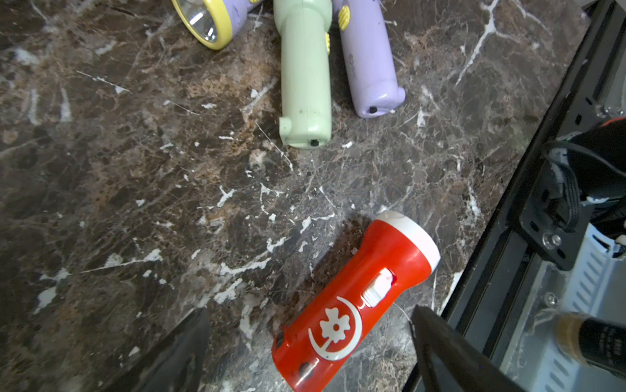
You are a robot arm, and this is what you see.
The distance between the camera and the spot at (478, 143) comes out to 0.22m.
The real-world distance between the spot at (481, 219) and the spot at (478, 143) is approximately 0.07m.
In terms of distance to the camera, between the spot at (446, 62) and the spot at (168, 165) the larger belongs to the spot at (446, 62).
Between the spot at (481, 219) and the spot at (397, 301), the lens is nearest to the spot at (397, 301).
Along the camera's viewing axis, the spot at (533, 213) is 0.20m out.
